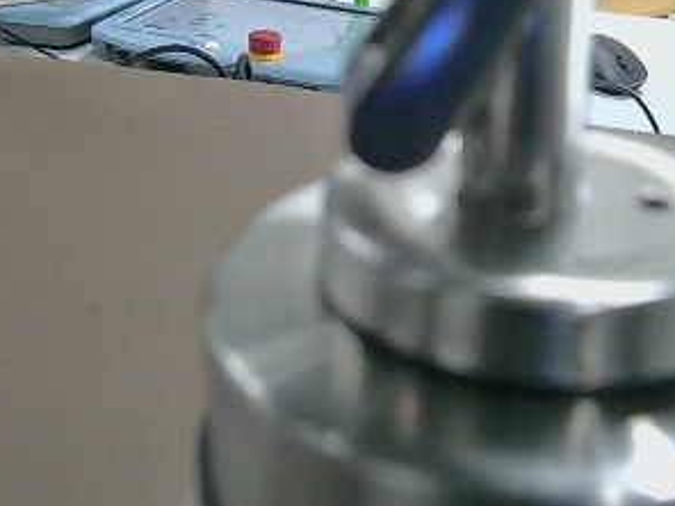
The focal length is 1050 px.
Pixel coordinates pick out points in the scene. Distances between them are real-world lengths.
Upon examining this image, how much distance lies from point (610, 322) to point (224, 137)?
1.455 ft

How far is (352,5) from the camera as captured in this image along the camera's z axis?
106.4 centimetres

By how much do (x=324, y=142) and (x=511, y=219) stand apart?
421mm

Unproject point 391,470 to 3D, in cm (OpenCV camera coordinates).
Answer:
(0.7, 2.6, 13.0)

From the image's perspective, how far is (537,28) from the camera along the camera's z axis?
0.137m

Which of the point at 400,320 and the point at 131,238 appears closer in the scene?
the point at 400,320

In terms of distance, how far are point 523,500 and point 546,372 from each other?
17 millimetres

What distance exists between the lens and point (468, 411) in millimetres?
134

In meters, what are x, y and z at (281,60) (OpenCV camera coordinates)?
(-0.047, -0.164, 0.889)

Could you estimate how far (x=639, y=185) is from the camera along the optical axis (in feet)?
0.510

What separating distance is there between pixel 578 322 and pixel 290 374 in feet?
0.128

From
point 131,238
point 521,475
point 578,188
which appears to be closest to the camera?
point 521,475

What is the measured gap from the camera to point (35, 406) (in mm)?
349

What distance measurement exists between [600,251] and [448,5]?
38mm

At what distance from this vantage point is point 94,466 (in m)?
0.326

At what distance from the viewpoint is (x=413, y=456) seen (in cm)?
13.0

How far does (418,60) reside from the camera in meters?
0.129

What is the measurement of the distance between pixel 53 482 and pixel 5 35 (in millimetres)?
705

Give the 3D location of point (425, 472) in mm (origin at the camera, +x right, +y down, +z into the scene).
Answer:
(11, 26, 128)

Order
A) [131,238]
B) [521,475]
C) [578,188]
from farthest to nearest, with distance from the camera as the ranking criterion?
1. [131,238]
2. [578,188]
3. [521,475]

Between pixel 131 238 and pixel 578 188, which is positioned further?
pixel 131 238

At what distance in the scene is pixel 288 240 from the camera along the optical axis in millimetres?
170

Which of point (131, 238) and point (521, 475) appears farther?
point (131, 238)
